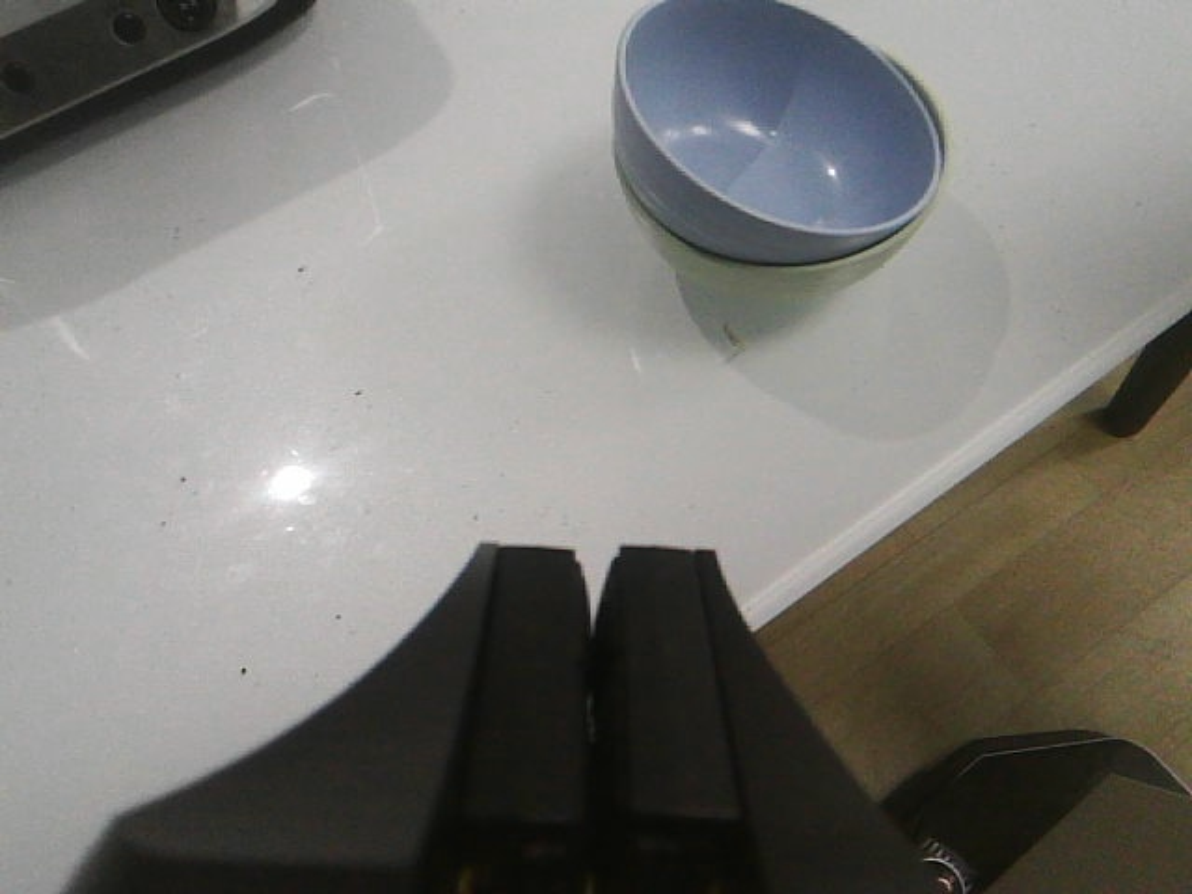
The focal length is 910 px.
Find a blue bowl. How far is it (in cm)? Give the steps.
Pixel: (772, 138)
Edges: (615, 132), (935, 132)
Apparent size = 935 − 615 = 320 px
Actual size ≈ 13.2 cm
Depth = focal length × actual size ÷ apparent size = 910 × 13.2 ÷ 320 = 37.5 cm
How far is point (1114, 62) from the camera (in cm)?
45.4
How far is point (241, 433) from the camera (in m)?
0.385
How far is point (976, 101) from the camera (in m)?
0.448
